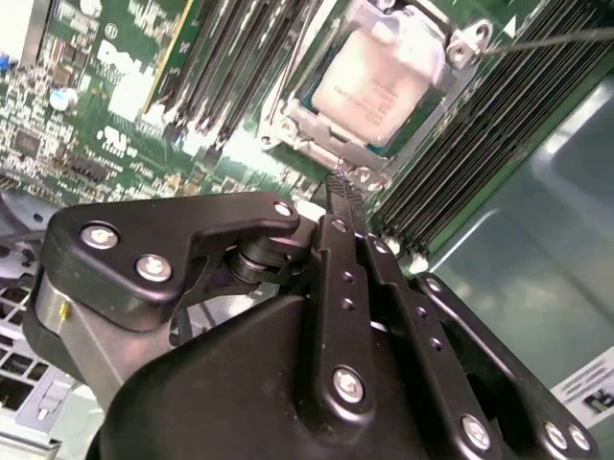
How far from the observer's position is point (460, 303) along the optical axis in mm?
117

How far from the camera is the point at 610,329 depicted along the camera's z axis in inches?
5.00

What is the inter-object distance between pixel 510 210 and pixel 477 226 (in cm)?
2.1

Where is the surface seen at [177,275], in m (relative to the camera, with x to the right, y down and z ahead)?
(-0.024, 0.009, 0.071)

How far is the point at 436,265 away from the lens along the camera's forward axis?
22.2cm

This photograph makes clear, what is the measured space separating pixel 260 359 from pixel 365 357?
0.063ft

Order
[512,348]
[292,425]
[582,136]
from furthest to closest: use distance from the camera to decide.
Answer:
[582,136], [512,348], [292,425]

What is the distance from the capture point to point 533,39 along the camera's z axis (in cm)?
16.7

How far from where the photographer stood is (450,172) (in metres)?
0.199

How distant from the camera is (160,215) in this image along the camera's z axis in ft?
0.276

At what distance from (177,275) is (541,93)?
188 mm

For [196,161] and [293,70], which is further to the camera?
[196,161]

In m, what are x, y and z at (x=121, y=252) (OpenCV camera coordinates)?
(-0.033, 0.004, 0.069)

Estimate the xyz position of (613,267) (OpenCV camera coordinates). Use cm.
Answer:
(11.1, 1.4, 13.6)

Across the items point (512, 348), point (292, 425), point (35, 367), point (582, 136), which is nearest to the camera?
point (292, 425)

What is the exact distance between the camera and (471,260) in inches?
7.90

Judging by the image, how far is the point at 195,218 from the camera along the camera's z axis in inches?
3.53

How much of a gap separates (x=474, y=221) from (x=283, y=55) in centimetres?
13.3

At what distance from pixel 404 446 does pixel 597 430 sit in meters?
0.093

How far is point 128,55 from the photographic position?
0.171 m

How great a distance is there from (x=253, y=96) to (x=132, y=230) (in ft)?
0.398

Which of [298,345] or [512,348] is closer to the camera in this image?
[298,345]

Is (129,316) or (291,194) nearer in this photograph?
(129,316)
